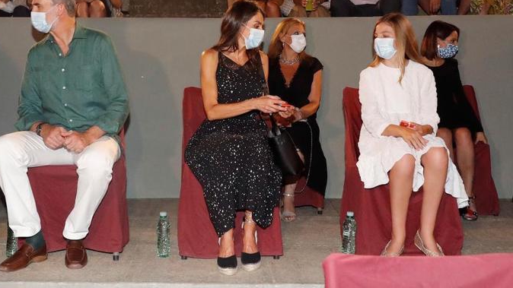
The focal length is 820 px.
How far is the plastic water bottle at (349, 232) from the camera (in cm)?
425.0
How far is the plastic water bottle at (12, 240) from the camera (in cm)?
417.6
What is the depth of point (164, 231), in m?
4.141
